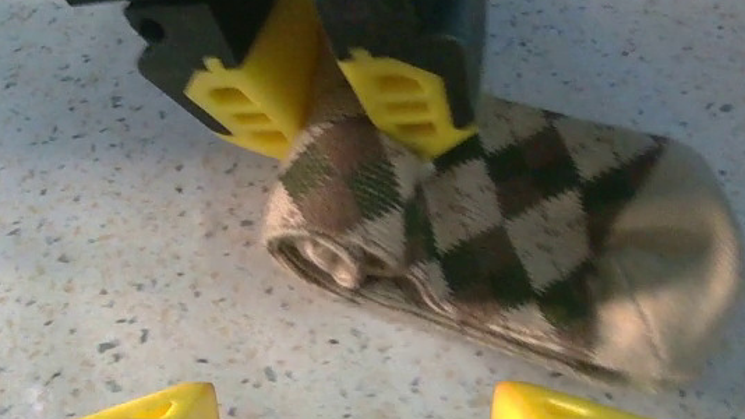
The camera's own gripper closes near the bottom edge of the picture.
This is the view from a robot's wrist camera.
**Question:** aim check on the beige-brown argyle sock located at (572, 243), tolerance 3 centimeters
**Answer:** No

